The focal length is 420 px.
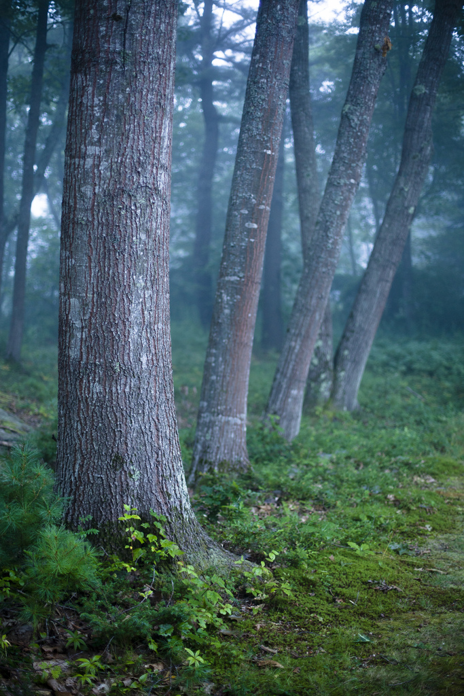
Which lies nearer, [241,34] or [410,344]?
[241,34]

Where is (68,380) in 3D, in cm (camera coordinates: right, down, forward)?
(-114, 23, 293)

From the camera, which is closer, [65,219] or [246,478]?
[65,219]

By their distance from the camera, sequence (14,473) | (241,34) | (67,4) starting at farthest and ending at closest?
(241,34)
(67,4)
(14,473)

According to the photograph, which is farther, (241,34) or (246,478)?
(241,34)

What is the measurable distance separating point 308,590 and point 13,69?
11.8 meters

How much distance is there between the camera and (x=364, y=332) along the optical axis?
8797 mm

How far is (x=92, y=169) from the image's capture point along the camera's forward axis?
280 centimetres

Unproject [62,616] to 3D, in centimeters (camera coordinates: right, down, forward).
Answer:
(-99, 156, 246)

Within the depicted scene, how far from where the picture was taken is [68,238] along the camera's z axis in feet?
9.40

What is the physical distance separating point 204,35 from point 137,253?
1044cm

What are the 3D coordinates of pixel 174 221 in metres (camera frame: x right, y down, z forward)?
(-3.05, -6.77, 22.55)

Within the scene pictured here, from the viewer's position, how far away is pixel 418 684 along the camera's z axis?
2121 millimetres

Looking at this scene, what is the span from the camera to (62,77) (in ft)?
34.6

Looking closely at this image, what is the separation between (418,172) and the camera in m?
8.50

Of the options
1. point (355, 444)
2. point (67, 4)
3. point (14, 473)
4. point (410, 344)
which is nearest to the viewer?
point (14, 473)

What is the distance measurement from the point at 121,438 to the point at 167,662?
1337 millimetres

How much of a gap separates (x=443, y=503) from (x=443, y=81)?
871cm

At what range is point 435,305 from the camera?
16.4 metres

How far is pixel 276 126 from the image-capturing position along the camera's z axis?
5.11 m

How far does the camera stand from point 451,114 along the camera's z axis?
10922mm

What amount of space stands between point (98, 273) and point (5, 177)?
11.8 meters

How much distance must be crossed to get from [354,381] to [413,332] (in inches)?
336
